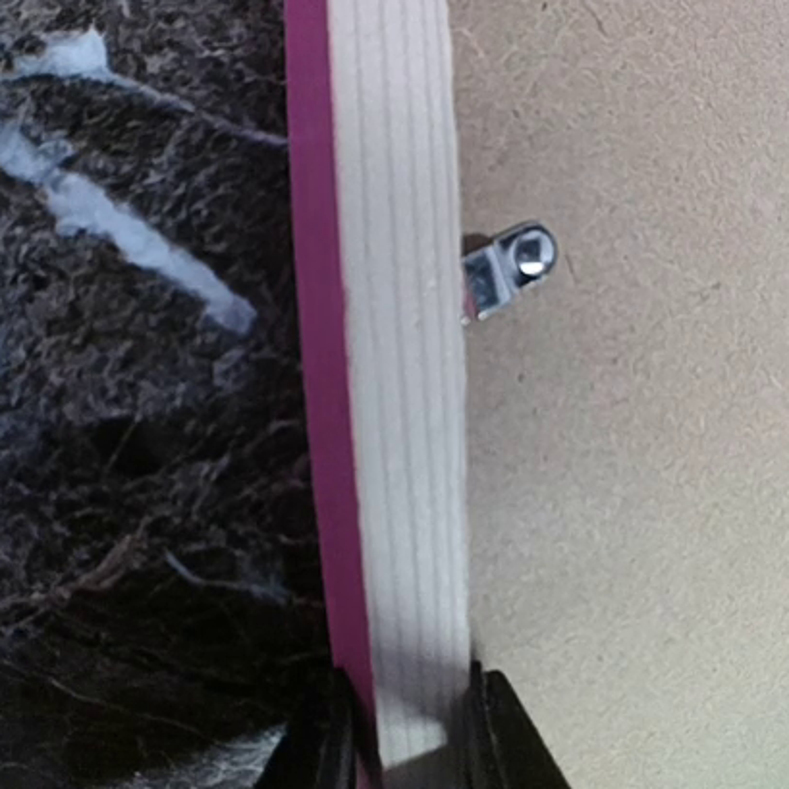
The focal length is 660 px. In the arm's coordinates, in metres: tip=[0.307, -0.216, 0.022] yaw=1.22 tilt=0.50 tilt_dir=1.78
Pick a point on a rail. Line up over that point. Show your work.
Rail: at (396, 367)
Going straight down, the gripper lands at: (409, 700)
Offset right in the picture ~ -0.005 m
Offset up in the picture ~ 0.055 m
Picture right, in the arm's axes = (cos(yaw), sin(yaw)) = (cos(1.22), sin(1.22)) = (0.344, 0.939)
Picture up, in the arm's axes = (-sin(yaw), cos(yaw)) = (-0.939, 0.344)
Move = offset right * picture right + offset up * picture up = -0.005 * (0.344, 0.939) + 0.055 * (-0.939, 0.344) = (-0.053, 0.014) m
Goal = tip + move = (0.307, -0.216) + (-0.053, 0.014) = (0.254, -0.202) m
Distance to move = sqrt((-0.053)**2 + 0.014**2) = 0.055 m
Already lined up (within 0.02 m)? 0.055 >= 0.02, so no
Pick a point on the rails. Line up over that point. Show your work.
Rails: at (400, 271)
Going straight down, the gripper lands at: (409, 700)
Offset right in the picture ~ -0.005 m
Offset up in the picture ~ 0.065 m
Picture right, in the arm's axes = (cos(yaw), sin(yaw)) = (cos(1.22), sin(1.22)) = (0.344, 0.939)
Picture up, in the arm's axes = (-sin(yaw), cos(yaw)) = (-0.939, 0.344)
Move = offset right * picture right + offset up * picture up = -0.005 * (0.344, 0.939) + 0.065 * (-0.939, 0.344) = (-0.063, 0.018) m
Goal = tip + move = (0.307, -0.216) + (-0.063, 0.018) = (0.244, -0.198) m
Distance to move = sqrt((-0.063)**2 + 0.018**2) = 0.066 m
Already lined up (within 0.02 m)? 0.066 >= 0.02, so no
